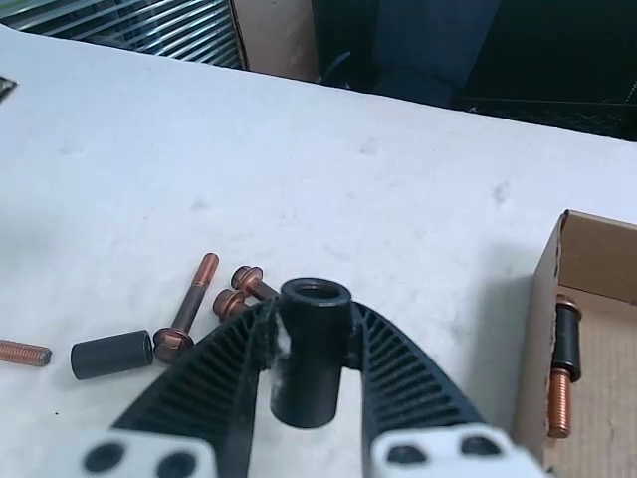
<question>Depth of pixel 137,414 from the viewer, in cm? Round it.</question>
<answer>Approximately 9 cm.</answer>
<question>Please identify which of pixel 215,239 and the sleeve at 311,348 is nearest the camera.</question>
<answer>The closer one is the sleeve at 311,348.</answer>
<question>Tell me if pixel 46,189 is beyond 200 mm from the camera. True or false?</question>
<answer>true</answer>
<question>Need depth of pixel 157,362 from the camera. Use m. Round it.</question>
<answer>0.23 m from the camera.</answer>
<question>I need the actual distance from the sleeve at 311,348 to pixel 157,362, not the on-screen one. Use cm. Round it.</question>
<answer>Straight line: 13 cm.</answer>
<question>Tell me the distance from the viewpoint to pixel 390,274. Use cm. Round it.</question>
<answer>Around 27 cm.</answer>
